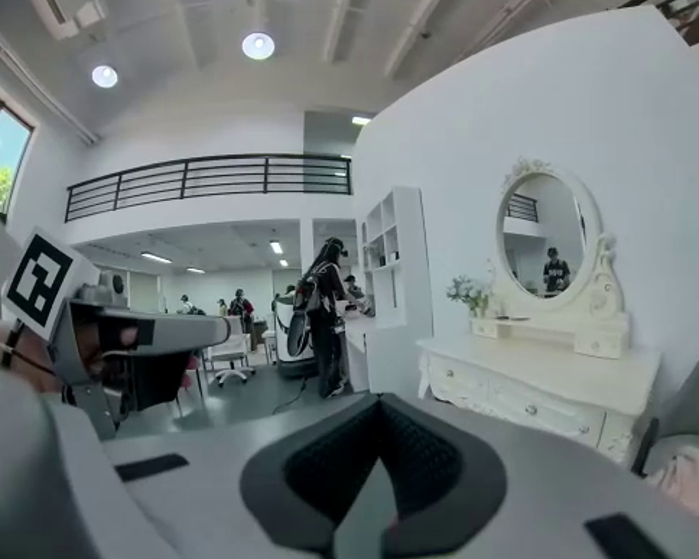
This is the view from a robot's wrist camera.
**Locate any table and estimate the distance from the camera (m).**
533,393, 0.4m

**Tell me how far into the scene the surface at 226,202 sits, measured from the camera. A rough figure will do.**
3.2m.

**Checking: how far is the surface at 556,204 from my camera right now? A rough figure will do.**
0.7m.

